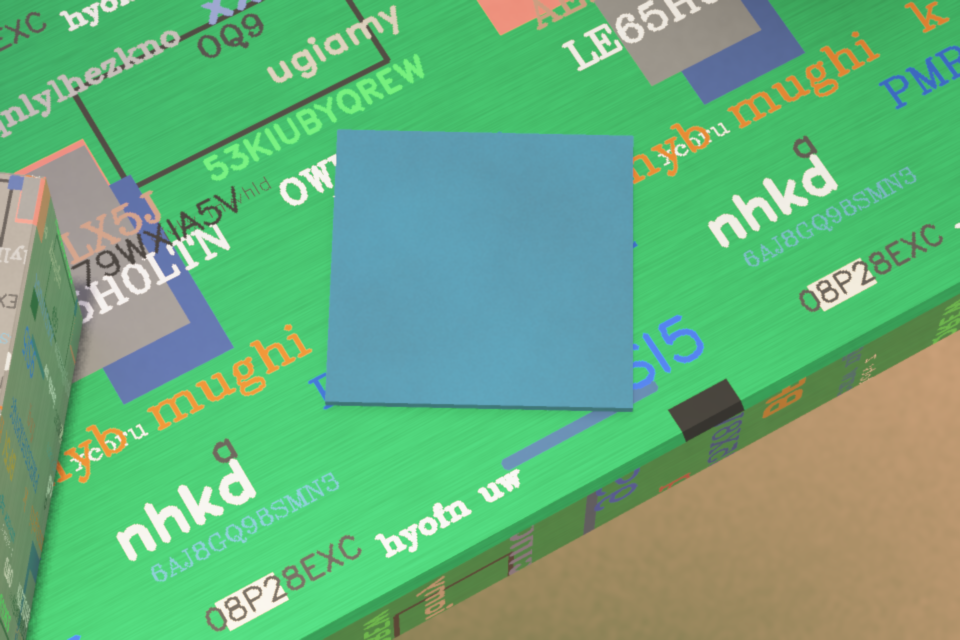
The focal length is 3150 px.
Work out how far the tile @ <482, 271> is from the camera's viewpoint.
0.757 meters
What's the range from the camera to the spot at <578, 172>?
0.768 meters
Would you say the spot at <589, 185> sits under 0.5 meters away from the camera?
nope
